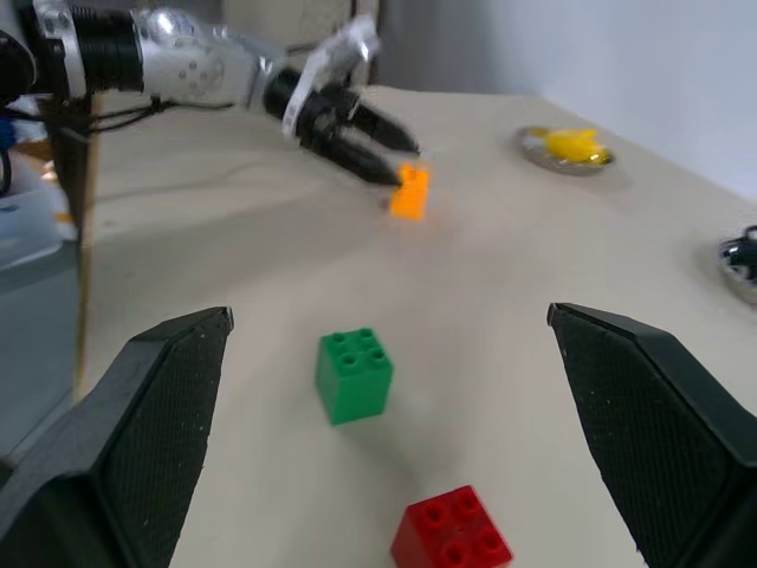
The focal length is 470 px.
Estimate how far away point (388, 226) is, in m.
0.42
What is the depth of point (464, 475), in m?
0.23
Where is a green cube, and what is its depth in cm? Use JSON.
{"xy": [354, 375], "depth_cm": 23.1}
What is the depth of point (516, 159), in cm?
62.2
